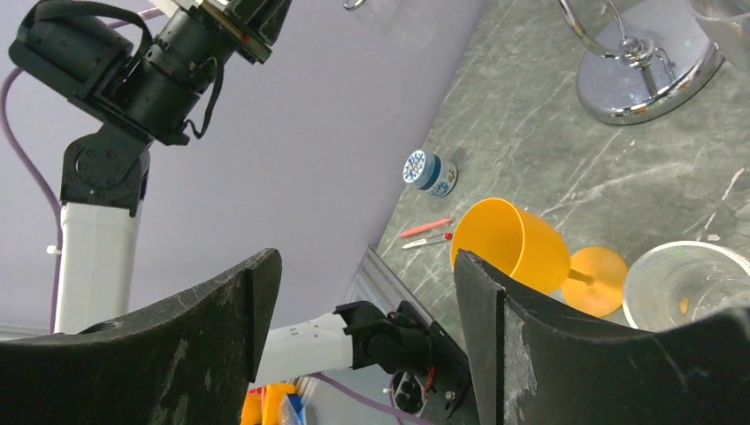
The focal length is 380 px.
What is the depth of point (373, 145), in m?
0.757
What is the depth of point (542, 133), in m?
0.521
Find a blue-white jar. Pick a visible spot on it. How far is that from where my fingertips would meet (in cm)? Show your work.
Where the fingertips would meet: pixel (367, 259), depth ≈ 14.9 cm
Blue-white jar: pixel (431, 172), depth ≈ 62.3 cm
Ahead = object depth − fingertip depth = 62.3 − 14.9 = 47.4 cm
Right of the fingertips ≈ 8.6 cm
Down from the fingertips ≈ -8.1 cm
Straight-line distance = √(ahead² + right² + down²) = √(47.4² + 8.6² + (-8.1)²) = 48.9 cm
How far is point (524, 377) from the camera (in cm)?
7.6
